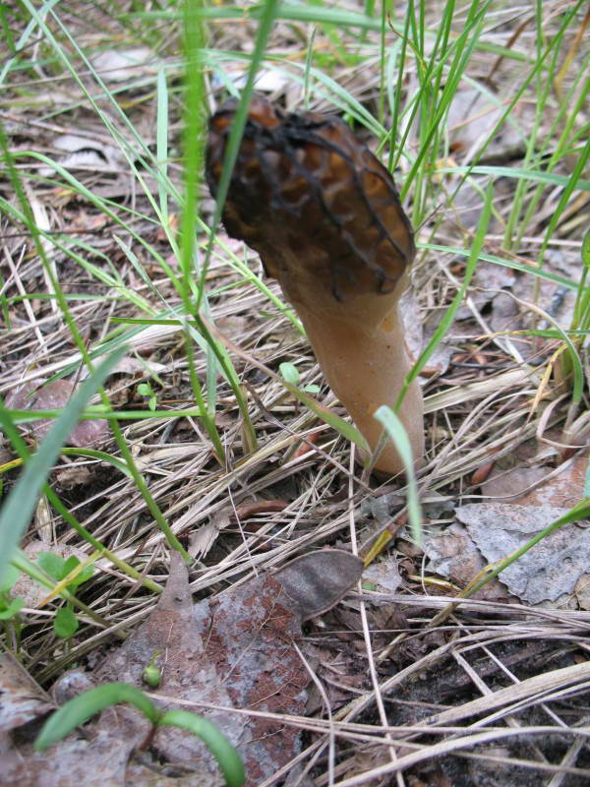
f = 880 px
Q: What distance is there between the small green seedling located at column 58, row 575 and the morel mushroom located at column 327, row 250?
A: Roughly 97 millimeters.
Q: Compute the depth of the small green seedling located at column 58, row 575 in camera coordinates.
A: Roughly 205 millimeters.
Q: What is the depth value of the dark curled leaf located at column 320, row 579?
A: Roughly 216 millimeters.
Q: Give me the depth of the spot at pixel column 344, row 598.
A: Roughly 217 millimeters.
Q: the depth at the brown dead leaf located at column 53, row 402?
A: Roughly 278 millimeters.
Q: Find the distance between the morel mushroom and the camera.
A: Roughly 187 millimeters.
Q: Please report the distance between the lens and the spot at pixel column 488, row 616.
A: Roughly 214 millimeters.
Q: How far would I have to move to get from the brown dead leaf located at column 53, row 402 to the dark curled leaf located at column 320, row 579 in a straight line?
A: Roughly 112 millimeters.
